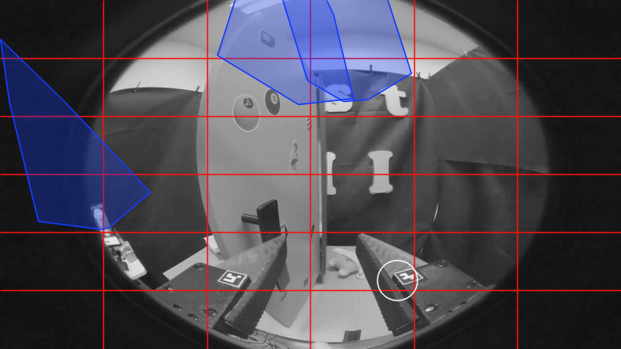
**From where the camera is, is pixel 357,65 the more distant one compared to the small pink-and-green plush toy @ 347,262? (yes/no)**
Yes.

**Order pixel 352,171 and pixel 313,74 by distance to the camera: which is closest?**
Pixel 313,74.

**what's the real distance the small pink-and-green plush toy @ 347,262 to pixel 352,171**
62.2 cm.

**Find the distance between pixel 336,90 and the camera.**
91.8 cm.

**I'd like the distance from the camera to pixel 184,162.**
89.7 cm.

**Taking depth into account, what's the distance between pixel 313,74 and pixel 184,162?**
116.9 cm.

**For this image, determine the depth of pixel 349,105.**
91.8 cm.

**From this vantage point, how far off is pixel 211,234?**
105.4 cm.

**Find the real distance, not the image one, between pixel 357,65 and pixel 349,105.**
46.1 cm.

